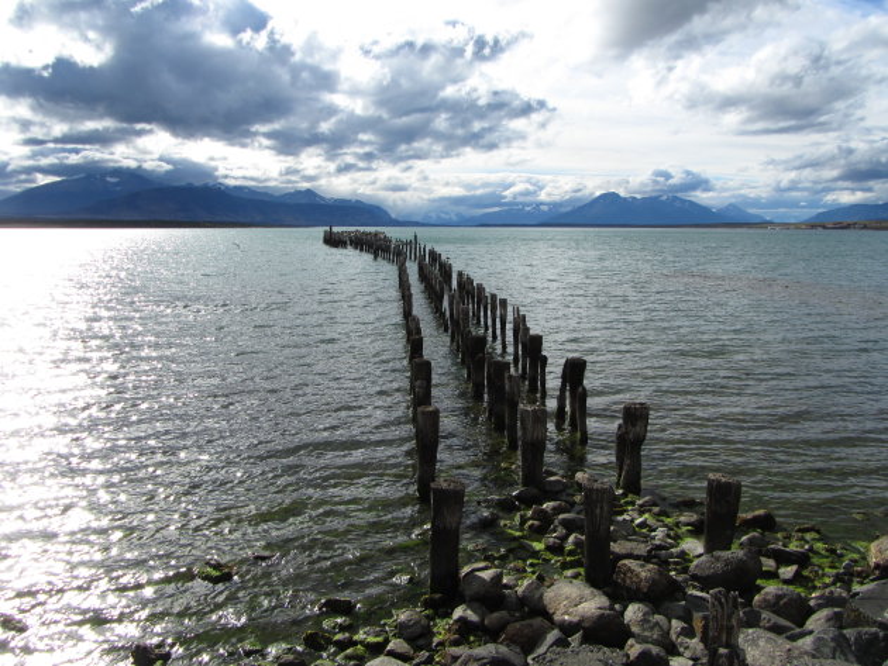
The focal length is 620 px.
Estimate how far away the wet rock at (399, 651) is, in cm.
677.7
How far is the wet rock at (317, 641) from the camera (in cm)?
706.2
